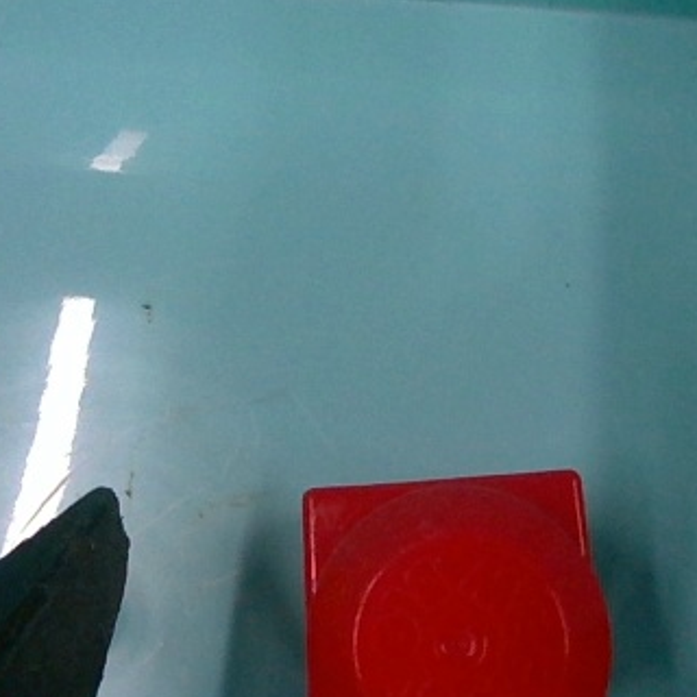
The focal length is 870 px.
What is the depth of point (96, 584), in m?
0.09
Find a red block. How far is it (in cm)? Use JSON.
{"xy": [454, 639], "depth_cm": 7.3}
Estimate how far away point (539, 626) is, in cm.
7.2
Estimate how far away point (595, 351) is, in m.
0.13
